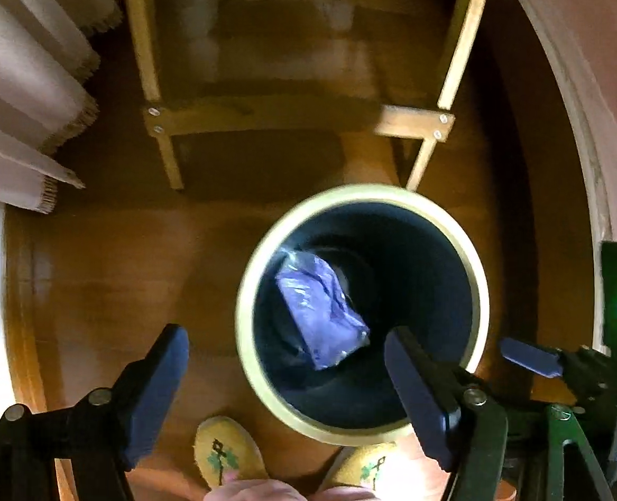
the point at (x=548, y=327) distance from viewpoint (mm): 462
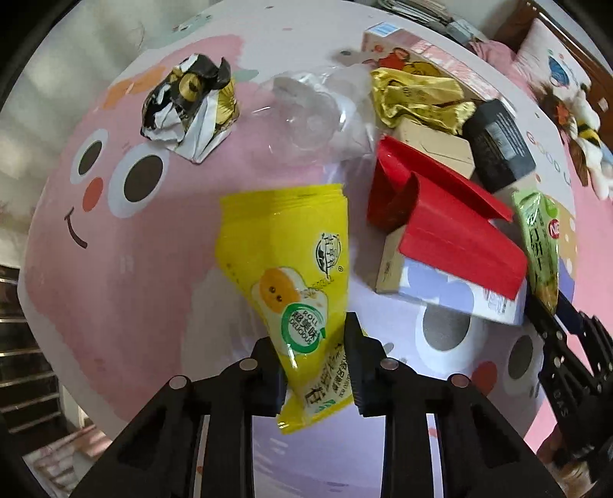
the point at (x=415, y=367) distance from viewpoint (mm): 118
